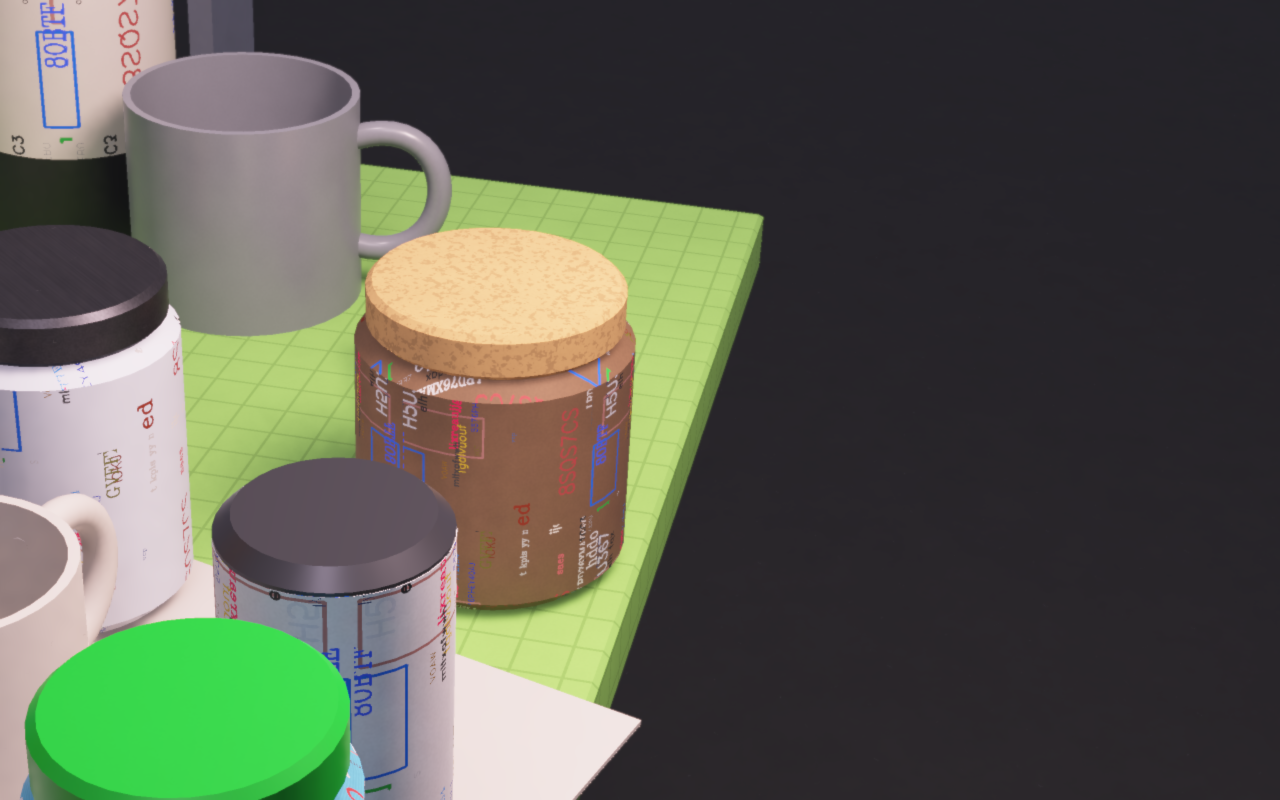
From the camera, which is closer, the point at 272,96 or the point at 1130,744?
the point at 272,96

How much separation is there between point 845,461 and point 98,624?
6.299ft

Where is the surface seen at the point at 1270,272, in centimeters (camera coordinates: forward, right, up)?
(303.0, 91.5, 18.5)

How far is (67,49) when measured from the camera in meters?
0.838

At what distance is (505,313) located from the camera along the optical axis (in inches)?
24.68

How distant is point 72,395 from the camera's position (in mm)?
589

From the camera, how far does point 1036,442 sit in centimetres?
254.5

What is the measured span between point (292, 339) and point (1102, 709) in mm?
1429

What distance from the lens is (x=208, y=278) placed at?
2.641 ft

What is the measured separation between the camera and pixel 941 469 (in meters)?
2.474

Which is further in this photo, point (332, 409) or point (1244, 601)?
point (1244, 601)

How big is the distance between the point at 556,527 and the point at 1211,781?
148.7 cm

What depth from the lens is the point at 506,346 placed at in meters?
0.614

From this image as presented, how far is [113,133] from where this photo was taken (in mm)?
862

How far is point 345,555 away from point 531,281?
0.222 metres

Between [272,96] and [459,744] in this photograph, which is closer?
[459,744]

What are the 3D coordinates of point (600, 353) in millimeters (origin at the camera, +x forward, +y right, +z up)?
(633, -12, 14)
